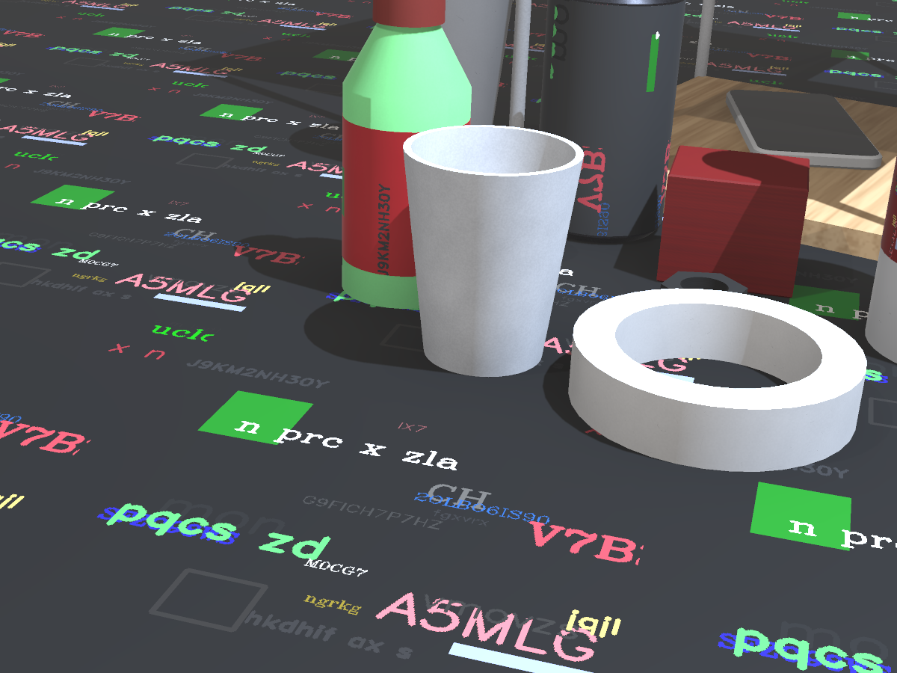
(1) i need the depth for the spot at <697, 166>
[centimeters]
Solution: about 59.9 cm
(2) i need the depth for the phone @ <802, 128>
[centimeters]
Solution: about 78.6 cm
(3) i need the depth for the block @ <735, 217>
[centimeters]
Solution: about 58.6 cm
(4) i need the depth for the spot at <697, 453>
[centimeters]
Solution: about 44.8 cm
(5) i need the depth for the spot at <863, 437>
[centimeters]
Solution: about 47.4 cm
